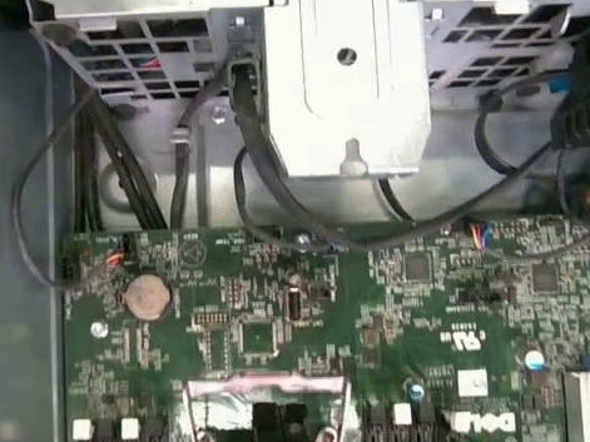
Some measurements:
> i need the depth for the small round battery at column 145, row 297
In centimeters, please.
Somewhere near 22.2 centimeters.
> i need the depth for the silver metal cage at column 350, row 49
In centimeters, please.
Somewhere near 14.9 centimeters.
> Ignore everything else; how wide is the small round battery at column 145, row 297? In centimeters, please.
Something like 2.1 centimeters.
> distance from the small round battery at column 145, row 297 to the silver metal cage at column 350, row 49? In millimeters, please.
The distance is about 135 millimeters.
